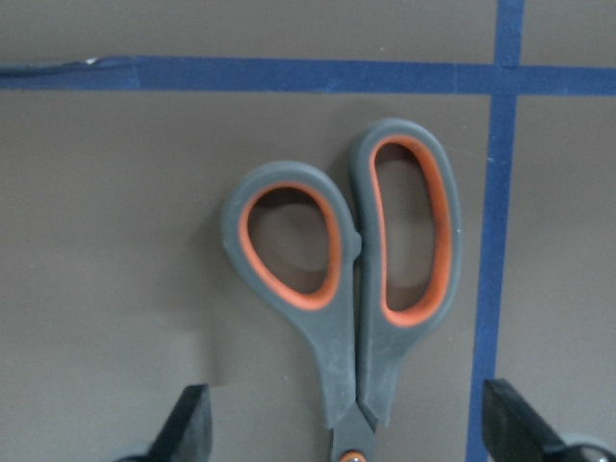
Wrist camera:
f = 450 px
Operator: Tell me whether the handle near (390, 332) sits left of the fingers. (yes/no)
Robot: No
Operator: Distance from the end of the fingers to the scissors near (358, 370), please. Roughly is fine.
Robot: 1 cm
